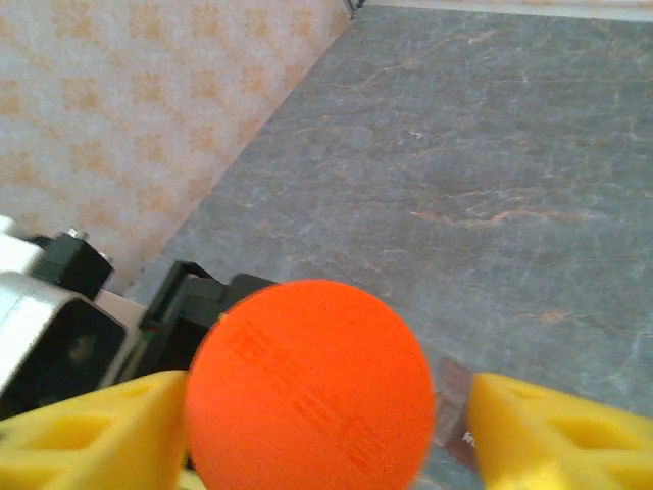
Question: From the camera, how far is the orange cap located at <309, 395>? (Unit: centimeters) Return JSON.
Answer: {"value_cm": 7.8}

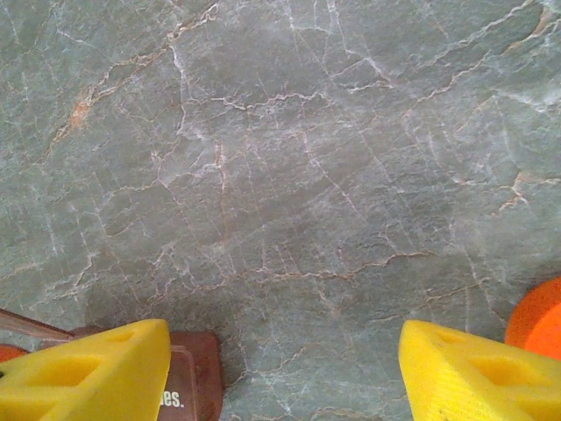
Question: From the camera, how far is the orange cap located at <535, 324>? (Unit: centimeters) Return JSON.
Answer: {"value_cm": 9.8}

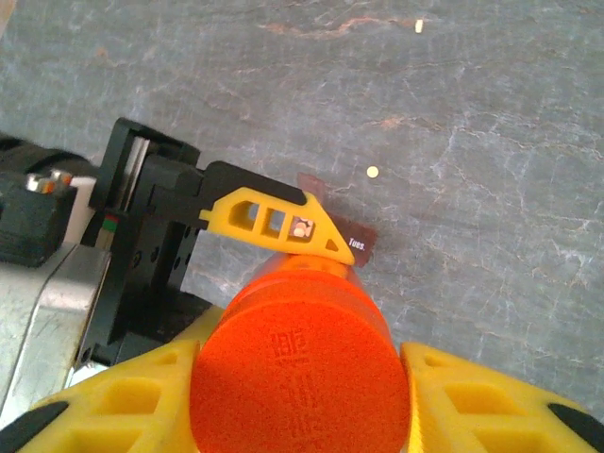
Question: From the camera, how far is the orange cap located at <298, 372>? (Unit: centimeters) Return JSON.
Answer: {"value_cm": 7.5}

